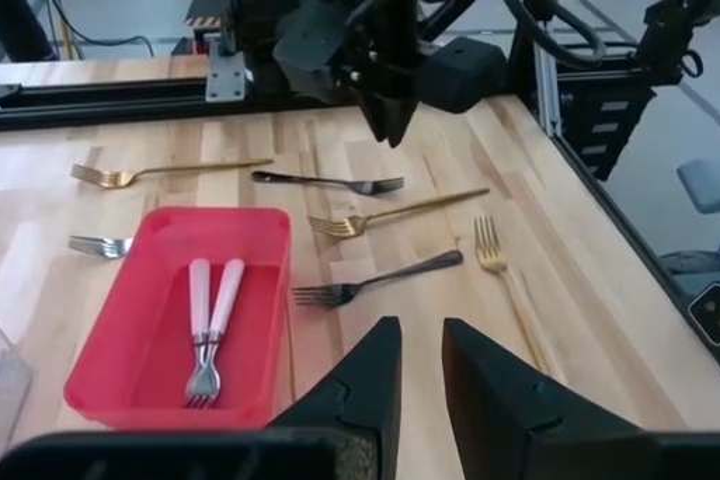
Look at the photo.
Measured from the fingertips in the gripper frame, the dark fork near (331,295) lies 5.7 cm left, 12.2 cm down and 28.6 cm forward.
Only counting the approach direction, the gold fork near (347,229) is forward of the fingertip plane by 36.2 cm.
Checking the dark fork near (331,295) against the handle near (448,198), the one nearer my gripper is the dark fork.
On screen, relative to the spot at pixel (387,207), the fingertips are lower.
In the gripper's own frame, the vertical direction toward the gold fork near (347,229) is down.
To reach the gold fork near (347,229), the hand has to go left.
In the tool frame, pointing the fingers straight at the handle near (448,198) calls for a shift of 6.4 cm right and 5.9 cm down.
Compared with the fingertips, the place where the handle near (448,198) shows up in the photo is higher.
